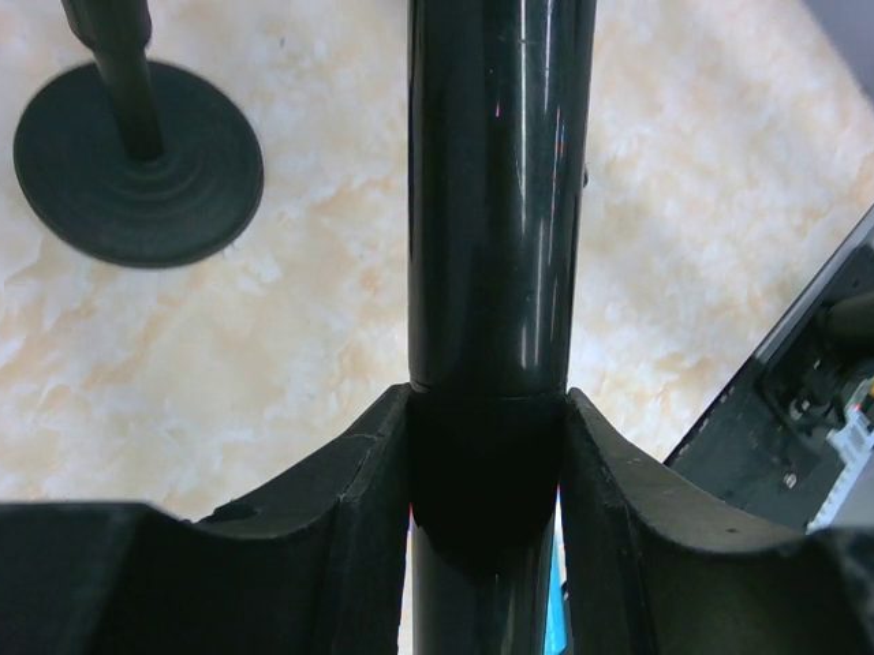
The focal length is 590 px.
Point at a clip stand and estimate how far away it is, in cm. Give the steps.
Position in the image: (142, 178)
Edges: (62, 75), (215, 251)
Apparent size = √((215 − 62)² + (251 − 75)²) = 233 px
Physical size ≈ 11.0 cm
Depth = focal length × physical size ÷ apparent size = 590 × 11.0 ÷ 233 = 27.9 cm
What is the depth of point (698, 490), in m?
0.085
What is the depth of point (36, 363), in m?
0.266
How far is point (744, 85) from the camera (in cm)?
50.2
